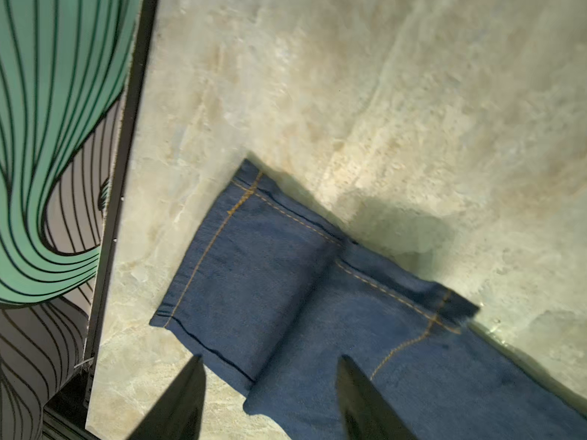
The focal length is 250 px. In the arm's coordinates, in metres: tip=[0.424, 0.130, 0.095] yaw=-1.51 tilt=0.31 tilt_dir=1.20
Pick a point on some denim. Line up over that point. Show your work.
Denim: at (281, 297)
Spot straight below the gripper: (301, 262)
Offset right in the image: about -0.014 m
Offset up in the image: about -0.029 m
Image right, in the arm's axes = (cos(yaw), sin(yaw)) = (cos(-1.51), sin(-1.51)) = (0.061, -0.998)
Image up, in the arm's axes = (-sin(yaw), cos(yaw)) = (0.998, 0.061)
Move = offset right * image right + offset up * image up = -0.014 * (0.061, -0.998) + (-0.029) * (0.998, 0.061) = (-0.030, 0.012) m
Target = tip + move = (0.424, 0.130) + (-0.030, 0.012) = (0.394, 0.142) m
Distance to move = sqrt((-0.030)^2 + 0.012^2) = 0.032 m
Already lined up (within 0.02 m)? 0.032 >= 0.02, so no
